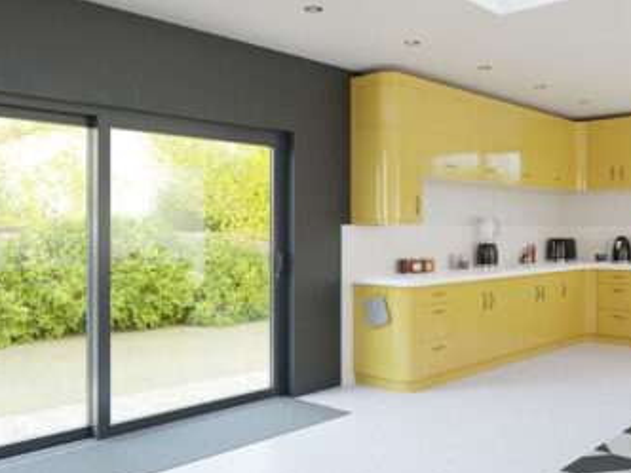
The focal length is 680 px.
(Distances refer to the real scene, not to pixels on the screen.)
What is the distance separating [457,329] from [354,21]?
2.47 meters

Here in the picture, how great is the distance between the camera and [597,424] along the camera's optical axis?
4.10 metres

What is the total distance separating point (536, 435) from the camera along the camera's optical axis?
3.87 metres

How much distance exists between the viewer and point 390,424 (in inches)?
161

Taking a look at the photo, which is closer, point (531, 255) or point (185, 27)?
point (185, 27)

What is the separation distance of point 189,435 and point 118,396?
490 millimetres

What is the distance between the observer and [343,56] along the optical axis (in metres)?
4.79

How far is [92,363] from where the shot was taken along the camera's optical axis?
3.87 metres

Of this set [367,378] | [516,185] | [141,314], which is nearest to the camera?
[141,314]

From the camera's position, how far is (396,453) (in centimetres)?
358

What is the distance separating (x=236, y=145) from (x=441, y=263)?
2.37 meters

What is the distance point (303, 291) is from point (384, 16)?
1.94m

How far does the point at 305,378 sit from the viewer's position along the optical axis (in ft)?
15.9

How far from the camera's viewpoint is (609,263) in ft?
23.8

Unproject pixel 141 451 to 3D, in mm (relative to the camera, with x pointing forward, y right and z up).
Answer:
(3631, -931, -1152)

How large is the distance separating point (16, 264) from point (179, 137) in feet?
4.11

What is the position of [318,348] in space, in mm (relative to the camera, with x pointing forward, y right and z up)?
(4969, 22, -820)

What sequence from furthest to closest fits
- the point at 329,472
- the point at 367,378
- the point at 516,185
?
the point at 516,185
the point at 367,378
the point at 329,472

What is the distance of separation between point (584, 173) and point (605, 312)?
149 centimetres

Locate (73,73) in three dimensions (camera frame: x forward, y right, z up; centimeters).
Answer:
(363, -127, 85)

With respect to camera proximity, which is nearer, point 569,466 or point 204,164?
point 569,466

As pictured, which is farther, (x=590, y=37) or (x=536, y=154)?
(x=536, y=154)

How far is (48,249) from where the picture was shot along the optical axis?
3727 mm
